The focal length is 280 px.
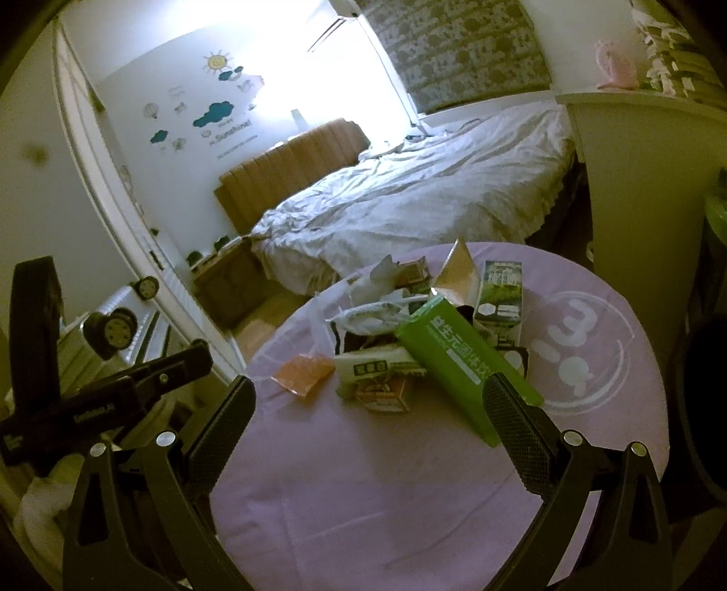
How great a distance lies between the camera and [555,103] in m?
0.993

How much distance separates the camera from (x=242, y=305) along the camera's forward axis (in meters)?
2.020

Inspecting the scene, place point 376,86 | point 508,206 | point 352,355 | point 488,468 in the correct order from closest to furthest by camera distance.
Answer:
1. point 488,468
2. point 352,355
3. point 508,206
4. point 376,86

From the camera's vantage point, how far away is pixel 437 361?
0.245 metres

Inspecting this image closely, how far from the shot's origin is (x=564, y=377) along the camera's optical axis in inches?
8.48

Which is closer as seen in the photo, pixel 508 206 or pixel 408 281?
pixel 408 281

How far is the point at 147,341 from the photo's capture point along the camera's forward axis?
0.419m

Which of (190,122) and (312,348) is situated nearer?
(312,348)

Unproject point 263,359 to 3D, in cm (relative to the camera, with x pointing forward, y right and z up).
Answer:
(45.4, -17.6, -9.5)

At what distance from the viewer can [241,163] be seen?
2.103 metres

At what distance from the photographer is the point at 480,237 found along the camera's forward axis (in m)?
0.677

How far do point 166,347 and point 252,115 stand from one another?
2.503 metres

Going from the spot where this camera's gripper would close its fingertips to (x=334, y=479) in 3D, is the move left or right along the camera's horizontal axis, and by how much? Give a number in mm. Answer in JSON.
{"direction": "left", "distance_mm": 32}

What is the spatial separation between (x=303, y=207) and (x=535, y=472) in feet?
7.025

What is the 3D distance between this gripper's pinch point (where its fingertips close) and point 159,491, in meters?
0.101

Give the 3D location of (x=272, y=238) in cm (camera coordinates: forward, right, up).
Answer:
(173.9, -60.8, 43.1)

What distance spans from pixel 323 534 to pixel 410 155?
2290mm

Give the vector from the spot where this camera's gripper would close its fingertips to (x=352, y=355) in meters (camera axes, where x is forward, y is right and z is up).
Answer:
(0.156, -0.014, -0.016)

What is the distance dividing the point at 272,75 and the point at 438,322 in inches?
117.91

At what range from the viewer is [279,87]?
2045mm

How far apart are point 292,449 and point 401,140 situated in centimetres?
258.0

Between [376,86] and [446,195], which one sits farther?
[376,86]

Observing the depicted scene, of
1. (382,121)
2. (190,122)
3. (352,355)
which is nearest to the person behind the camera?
(352,355)

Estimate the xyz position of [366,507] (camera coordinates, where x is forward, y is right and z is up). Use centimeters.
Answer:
(20.5, 0.1, -18.4)

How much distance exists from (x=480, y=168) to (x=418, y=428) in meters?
1.088

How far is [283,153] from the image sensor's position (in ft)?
7.235

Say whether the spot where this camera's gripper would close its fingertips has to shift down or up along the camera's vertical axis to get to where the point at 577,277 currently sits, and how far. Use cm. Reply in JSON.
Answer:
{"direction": "up", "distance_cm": 7.1}
